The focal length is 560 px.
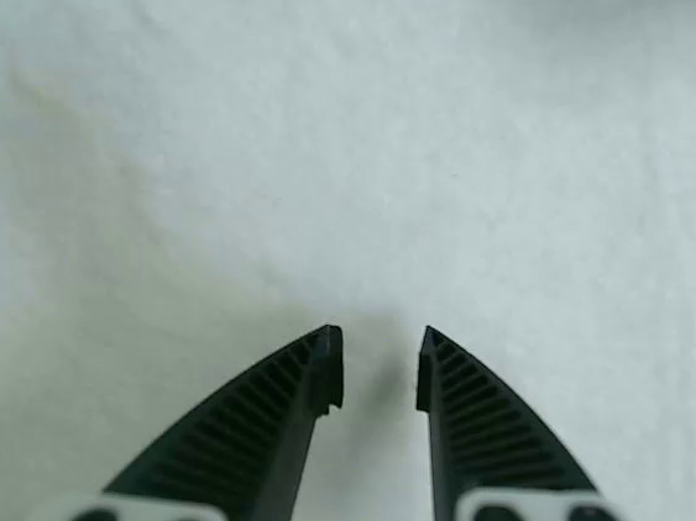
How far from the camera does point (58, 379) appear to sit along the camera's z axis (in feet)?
0.45

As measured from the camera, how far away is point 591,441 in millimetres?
125

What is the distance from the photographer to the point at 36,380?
0.14 metres

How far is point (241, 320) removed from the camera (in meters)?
0.14

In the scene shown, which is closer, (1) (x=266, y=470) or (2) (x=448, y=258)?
(1) (x=266, y=470)

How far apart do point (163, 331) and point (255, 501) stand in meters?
0.07

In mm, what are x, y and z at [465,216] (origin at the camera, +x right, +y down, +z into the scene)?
(28, -11, 132)

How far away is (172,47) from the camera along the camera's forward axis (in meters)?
0.14

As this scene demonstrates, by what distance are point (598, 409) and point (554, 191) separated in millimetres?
52

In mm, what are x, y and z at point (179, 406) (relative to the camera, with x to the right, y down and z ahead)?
(-40, 35, 136)

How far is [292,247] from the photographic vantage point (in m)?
0.14

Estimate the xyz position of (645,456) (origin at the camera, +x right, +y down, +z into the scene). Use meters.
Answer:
(0.068, 0.045, 0.125)

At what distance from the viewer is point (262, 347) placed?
0.14m

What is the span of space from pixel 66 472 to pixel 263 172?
8.6 cm

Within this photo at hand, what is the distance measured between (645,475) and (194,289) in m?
0.11

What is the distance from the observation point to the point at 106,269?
0.458ft

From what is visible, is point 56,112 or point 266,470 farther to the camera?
point 56,112

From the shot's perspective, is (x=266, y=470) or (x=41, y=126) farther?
(x=41, y=126)

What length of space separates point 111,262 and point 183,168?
0.03m

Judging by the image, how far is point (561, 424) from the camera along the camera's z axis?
127 millimetres

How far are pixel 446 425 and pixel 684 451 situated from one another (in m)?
0.07
